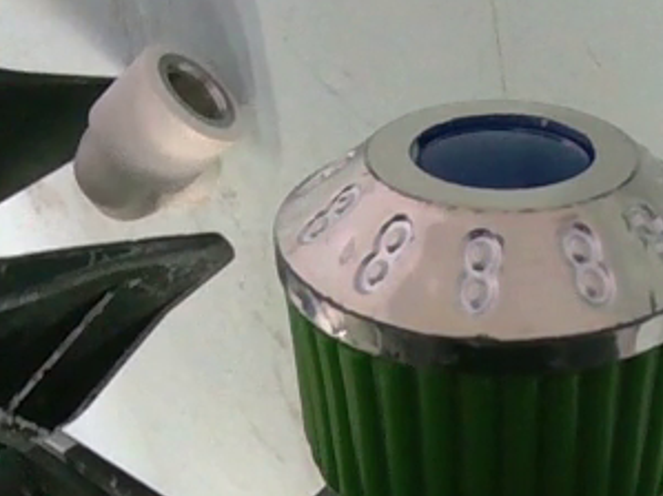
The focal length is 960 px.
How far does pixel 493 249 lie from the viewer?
75mm

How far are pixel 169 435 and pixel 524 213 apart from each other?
16.60 inches

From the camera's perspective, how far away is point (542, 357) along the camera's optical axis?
7.2 centimetres

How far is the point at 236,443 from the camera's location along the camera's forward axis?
428mm

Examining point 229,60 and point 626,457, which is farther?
point 229,60

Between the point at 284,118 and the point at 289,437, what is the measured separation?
0.143 m

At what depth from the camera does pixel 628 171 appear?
0.268 feet

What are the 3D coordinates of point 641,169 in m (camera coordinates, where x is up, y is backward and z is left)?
(0.007, -0.083, -0.028)

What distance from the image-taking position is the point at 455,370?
74 mm

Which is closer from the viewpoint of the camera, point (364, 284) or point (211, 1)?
point (364, 284)

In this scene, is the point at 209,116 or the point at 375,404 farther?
the point at 209,116

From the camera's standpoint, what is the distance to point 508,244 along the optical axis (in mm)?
75

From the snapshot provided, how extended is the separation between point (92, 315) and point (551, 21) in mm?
162

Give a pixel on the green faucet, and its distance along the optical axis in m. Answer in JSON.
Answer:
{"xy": [504, 342], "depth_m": 0.072}

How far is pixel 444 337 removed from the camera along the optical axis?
0.073 metres

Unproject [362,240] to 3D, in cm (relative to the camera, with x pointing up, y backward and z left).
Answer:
(0.1, -8.0, -0.3)

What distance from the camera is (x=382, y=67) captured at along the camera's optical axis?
26.8cm
